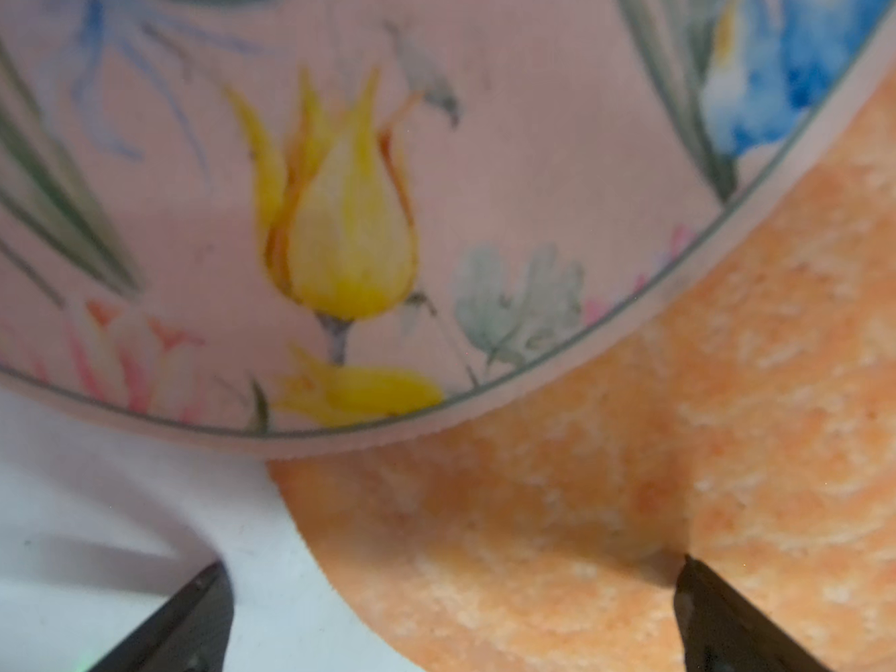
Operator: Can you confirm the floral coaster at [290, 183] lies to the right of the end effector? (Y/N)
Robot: N
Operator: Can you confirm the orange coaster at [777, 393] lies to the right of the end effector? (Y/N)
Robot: Y
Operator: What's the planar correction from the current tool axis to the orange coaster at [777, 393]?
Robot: 6.0 centimeters to the right, 4.2 centimeters up
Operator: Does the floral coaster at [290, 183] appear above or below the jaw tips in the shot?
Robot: above
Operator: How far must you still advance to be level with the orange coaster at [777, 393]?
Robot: 0.7 centimeters
